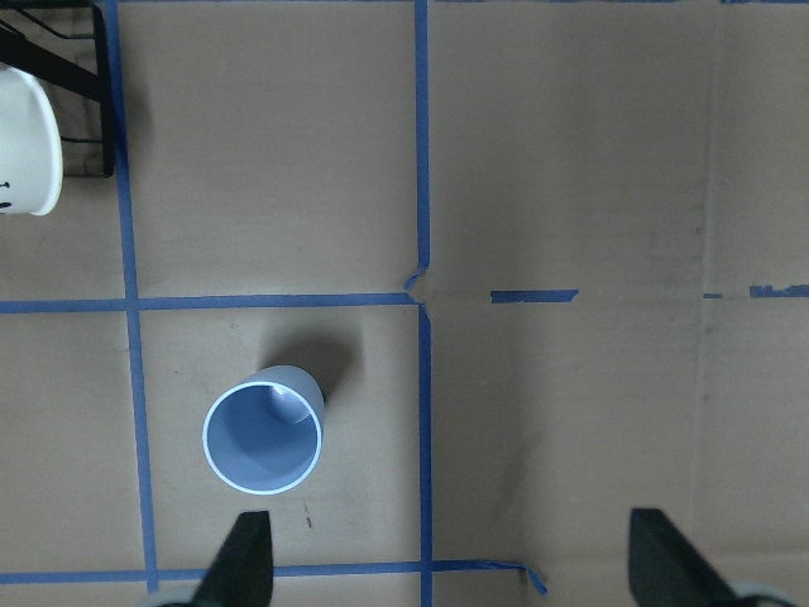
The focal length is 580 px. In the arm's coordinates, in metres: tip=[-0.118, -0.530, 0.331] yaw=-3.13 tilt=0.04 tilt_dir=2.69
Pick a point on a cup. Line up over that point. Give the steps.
Cup: pixel (262, 430)
Where the gripper would land: (408, 325)
Error right in the picture ≈ -0.120 m
Error up in the picture ≈ -0.080 m
Picture right, in the arm's axes = (cos(yaw), sin(yaw)) = (cos(-3.13), sin(-3.13)) = (-1.000, -0.012)
Picture up, in the arm's axes = (-sin(yaw), cos(yaw)) = (0.012, -1.000)
Move = error right × picture right + error up × picture up = -0.120 × (-1.000, -0.012) + (-0.080) × (0.012, -1.000) = (0.119, 0.081) m
Goal = tip + move = (-0.118, -0.530) + (0.119, 0.081) = (0.001, -0.449) m
Distance to move = √(0.119² + 0.081²) = 0.144 m
Lined up before moving (within 0.02 m)? 0.144 ≥ 0.02, so no
